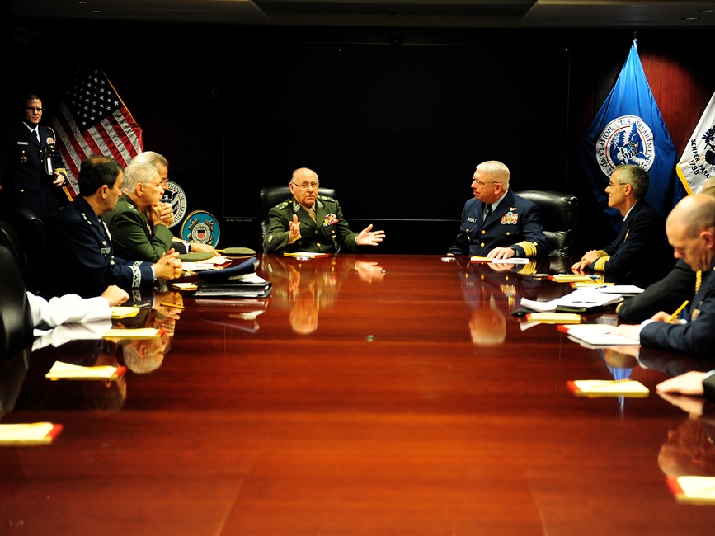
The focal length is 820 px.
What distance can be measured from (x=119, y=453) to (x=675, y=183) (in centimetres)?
702

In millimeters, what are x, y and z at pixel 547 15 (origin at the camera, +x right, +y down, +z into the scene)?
(1606, -2140, 6935)

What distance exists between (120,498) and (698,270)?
6.83 ft

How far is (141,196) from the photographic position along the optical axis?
14.1 ft

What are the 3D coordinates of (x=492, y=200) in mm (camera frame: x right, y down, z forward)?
(923, -459, 5590)

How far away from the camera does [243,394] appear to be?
178 cm

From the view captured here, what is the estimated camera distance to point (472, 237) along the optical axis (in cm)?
570

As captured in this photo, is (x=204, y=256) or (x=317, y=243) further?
(x=317, y=243)

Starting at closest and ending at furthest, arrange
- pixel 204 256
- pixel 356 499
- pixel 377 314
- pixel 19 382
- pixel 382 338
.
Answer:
pixel 356 499, pixel 19 382, pixel 382 338, pixel 377 314, pixel 204 256

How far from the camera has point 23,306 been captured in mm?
2444

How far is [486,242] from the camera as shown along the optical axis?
557cm

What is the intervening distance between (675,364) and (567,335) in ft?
1.45

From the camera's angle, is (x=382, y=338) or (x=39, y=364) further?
(x=382, y=338)

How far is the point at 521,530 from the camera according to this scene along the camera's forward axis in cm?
110

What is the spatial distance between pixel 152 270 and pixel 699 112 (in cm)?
593

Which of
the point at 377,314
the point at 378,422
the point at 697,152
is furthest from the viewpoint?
the point at 697,152

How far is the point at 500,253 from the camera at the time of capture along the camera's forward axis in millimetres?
5035

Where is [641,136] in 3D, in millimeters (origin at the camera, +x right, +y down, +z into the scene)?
(2587, -1199, 7463)

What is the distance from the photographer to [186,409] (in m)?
1.65

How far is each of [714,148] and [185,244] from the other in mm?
4943

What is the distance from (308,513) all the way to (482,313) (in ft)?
6.07

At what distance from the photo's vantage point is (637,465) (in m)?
1.34

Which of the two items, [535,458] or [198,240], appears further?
[198,240]
